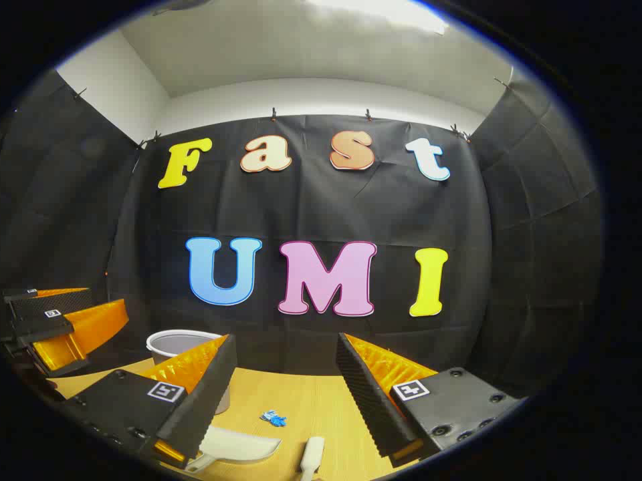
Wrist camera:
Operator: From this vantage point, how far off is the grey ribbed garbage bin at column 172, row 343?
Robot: Depth: 41.3 cm.
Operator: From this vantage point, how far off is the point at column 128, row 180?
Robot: Depth: 77.9 cm.
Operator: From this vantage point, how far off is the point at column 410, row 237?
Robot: Depth: 76.8 cm.
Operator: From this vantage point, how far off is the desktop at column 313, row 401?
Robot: Depth: 47.9 cm.
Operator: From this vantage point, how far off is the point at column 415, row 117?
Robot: Depth: 98.4 cm.
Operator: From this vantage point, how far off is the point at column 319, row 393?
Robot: Depth: 53.5 cm.
